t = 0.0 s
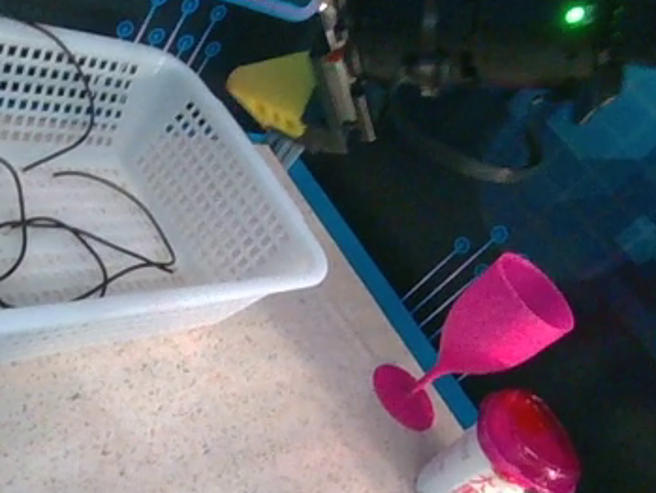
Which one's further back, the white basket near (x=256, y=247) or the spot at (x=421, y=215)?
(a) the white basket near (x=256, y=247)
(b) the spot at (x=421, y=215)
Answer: b
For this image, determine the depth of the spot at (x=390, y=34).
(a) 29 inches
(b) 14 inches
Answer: b
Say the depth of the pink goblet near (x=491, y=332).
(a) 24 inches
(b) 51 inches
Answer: a
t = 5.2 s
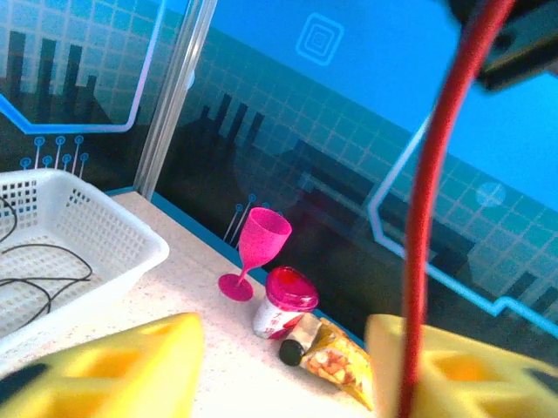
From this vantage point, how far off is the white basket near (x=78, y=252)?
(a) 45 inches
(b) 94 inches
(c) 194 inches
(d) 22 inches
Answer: d
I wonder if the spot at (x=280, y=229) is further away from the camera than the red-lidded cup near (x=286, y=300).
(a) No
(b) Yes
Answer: b
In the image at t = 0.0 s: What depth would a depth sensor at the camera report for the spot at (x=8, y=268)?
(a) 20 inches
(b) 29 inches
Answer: a
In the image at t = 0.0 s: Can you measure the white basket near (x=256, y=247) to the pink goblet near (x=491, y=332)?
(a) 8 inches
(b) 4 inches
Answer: a
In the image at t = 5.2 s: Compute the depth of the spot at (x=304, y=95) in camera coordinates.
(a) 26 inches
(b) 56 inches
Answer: a
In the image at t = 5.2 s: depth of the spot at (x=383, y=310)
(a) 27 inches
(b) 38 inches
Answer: a
